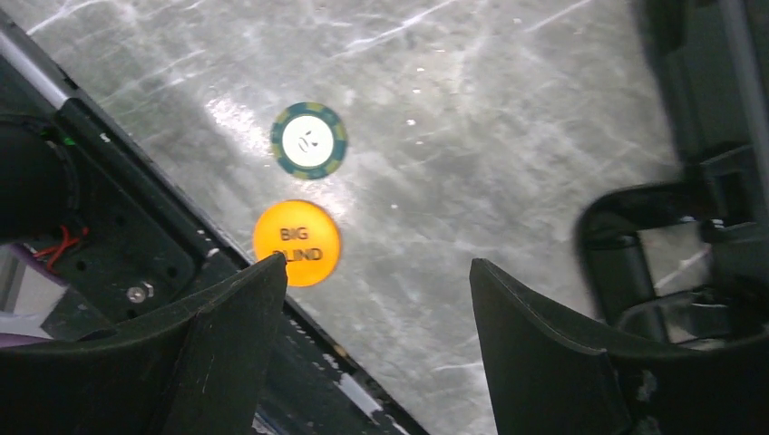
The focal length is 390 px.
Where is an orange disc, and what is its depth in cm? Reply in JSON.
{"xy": [296, 242], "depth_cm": 21.7}
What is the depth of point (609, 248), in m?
0.182
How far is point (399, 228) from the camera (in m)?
0.213
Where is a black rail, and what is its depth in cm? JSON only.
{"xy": [136, 227], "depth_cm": 21.8}
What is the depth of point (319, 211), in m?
0.214
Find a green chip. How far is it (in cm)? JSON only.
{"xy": [308, 139], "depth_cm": 20.6}
